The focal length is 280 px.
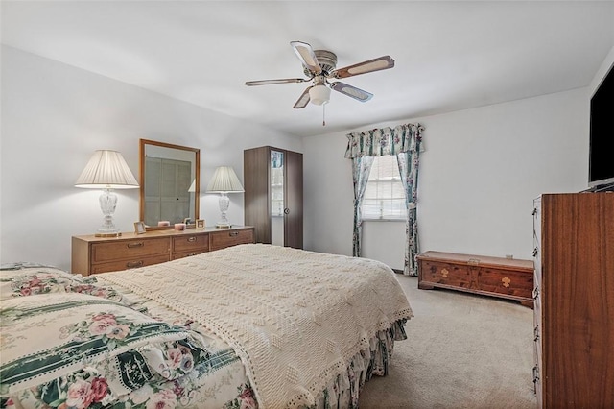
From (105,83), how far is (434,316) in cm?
429

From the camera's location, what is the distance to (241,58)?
8.49ft

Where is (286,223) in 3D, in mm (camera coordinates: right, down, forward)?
(-345, 313, 4680)

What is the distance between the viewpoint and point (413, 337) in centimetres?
253

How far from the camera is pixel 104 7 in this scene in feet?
6.37

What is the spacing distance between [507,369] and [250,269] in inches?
78.3

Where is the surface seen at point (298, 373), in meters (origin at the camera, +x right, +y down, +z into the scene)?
(-0.03, 0.64, 1.05)

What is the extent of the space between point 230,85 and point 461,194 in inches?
140

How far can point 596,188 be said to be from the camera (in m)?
1.75

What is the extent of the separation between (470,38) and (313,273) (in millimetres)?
2290

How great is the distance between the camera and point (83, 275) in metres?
2.45

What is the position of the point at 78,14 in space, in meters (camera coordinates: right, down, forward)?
(-1.65, -1.37, 2.02)

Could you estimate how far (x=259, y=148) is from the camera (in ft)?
14.4

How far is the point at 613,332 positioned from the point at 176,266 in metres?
2.27

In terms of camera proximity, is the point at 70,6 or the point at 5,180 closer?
the point at 70,6

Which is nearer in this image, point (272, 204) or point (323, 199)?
point (272, 204)

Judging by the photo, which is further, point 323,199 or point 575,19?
point 323,199

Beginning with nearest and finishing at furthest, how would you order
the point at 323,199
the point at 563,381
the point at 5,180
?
the point at 563,381
the point at 5,180
the point at 323,199

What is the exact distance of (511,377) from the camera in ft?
6.34

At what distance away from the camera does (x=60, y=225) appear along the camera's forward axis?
272cm

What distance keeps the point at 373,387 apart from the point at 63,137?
3.46 m

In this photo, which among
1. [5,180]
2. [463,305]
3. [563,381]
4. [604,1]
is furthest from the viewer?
[463,305]

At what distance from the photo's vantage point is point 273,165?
4465mm
